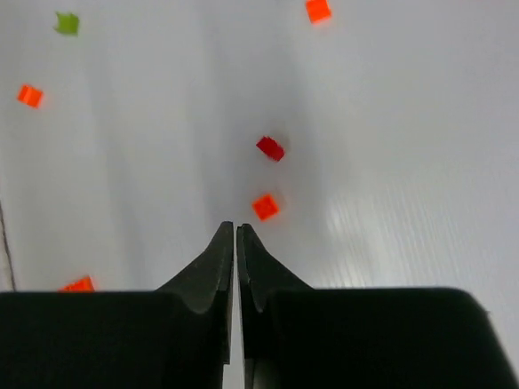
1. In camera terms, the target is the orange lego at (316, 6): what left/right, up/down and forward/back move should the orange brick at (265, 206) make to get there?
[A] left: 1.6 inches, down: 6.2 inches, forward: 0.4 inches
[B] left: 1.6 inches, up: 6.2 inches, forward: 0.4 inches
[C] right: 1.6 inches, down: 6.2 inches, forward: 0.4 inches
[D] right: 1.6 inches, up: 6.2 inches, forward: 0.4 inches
D
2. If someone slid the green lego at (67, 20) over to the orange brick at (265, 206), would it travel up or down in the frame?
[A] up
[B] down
B
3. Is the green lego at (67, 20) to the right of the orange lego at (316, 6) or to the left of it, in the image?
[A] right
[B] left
B
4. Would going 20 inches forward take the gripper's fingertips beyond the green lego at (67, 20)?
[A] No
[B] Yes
B
